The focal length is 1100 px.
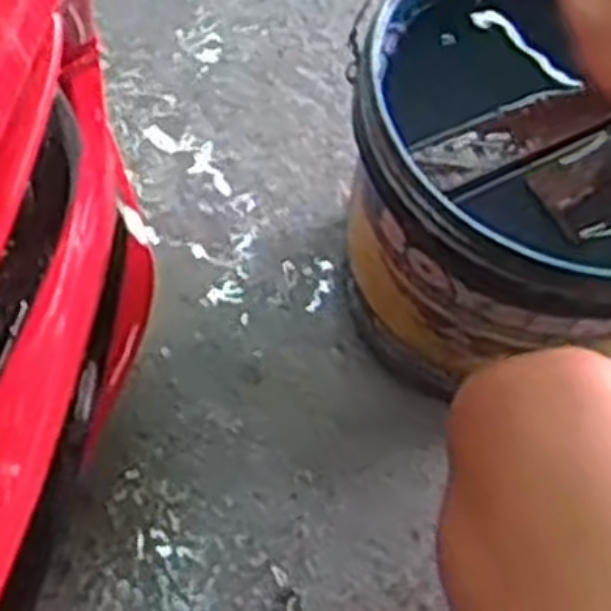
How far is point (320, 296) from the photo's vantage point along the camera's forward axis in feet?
3.42

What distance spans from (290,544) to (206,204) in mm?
334

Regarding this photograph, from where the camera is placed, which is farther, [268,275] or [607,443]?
[268,275]

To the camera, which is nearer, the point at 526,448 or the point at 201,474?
the point at 526,448

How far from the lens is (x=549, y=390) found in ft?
2.13

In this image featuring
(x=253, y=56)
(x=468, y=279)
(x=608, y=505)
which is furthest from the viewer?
(x=253, y=56)

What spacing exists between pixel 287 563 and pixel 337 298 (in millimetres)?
247

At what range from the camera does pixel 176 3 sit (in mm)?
1182

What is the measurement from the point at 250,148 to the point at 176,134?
7.7cm

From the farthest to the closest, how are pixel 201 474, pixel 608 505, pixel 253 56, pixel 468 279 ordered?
pixel 253 56, pixel 201 474, pixel 468 279, pixel 608 505

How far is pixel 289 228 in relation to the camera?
3.477 ft

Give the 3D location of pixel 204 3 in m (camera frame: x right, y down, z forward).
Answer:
(-0.110, -0.332, 1.187)

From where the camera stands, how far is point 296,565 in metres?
0.94

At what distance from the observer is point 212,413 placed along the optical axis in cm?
97.8

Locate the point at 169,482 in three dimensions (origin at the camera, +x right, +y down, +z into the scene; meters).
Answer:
(-0.118, 0.150, 0.954)

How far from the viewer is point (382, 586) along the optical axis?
36.90 inches

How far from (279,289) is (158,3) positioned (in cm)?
36.7

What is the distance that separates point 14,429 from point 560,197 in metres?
0.40

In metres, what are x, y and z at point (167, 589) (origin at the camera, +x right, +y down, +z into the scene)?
(-0.114, 0.231, 0.923)

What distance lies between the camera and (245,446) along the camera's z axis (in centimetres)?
96.9

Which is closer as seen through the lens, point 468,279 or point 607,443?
point 607,443

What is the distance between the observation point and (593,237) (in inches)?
31.11

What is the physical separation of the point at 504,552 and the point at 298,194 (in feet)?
1.65
